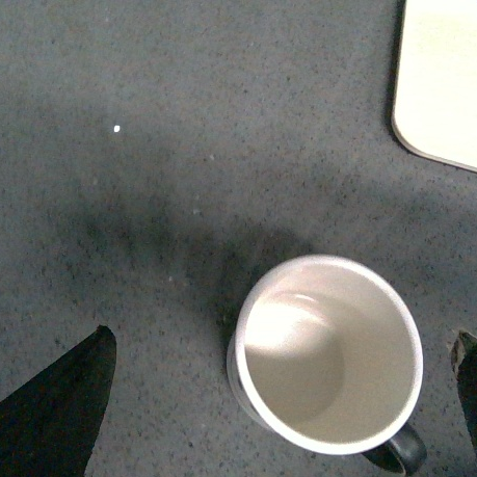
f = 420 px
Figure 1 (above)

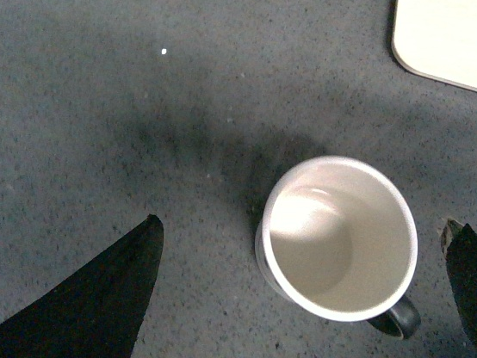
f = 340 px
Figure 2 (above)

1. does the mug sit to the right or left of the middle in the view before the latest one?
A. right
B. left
A
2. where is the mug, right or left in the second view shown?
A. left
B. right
B
